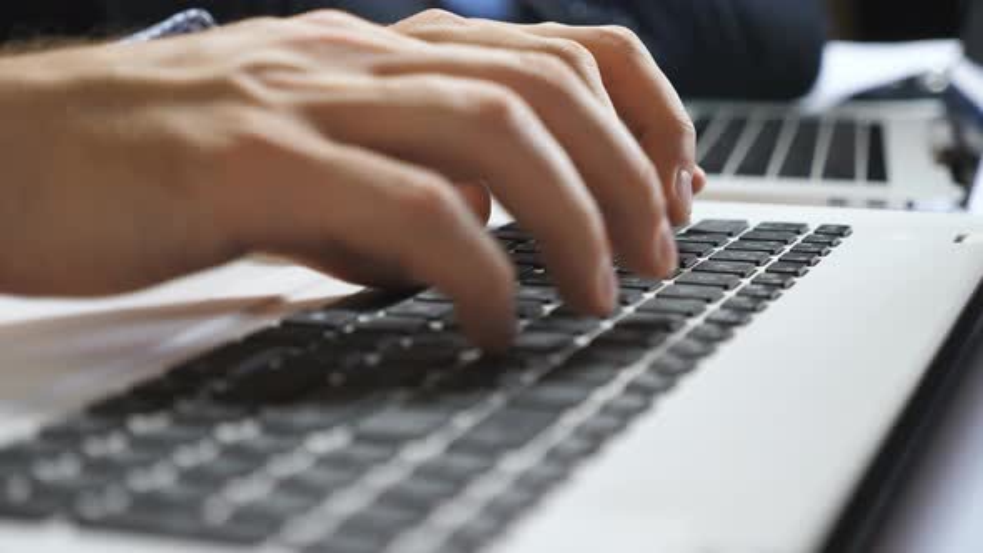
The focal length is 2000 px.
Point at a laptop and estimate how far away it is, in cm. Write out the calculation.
Location: (828, 152)
Opposite edges: (702, 145), (948, 169)
Apparent size = sqrt((948 - 702)^2 + (169 - 145)^2) = 247 px
True size: about 13.2 cm
Depth = focal length * true size / apparent size = 2000 * 13.2 / 247 = 106.9 cm
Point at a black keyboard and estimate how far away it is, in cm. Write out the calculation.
Location: (793, 147)
Opposite edges: (700, 139), (885, 154)
Apparent size = sqrt((885 - 700)^2 + (154 - 139)^2) = 186 px
True size: about 10.1 cm
Depth = focal length * true size / apparent size = 2000 * 10.1 / 186 = 108.6 cm
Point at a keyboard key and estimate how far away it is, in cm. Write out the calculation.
Location: (505, 430)
Opposite edges: (452, 447), (557, 415)
Apparent size = sqrt((557 - 452)^2 + (447 - 415)^2) = 110 px
True size: about 2.6 cm
Depth = focal length * true size / apparent size = 2000 * 2.6 / 110 = 47.3 cm
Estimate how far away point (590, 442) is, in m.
0.466
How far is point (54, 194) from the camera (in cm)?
55.5
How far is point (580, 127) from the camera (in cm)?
59.7
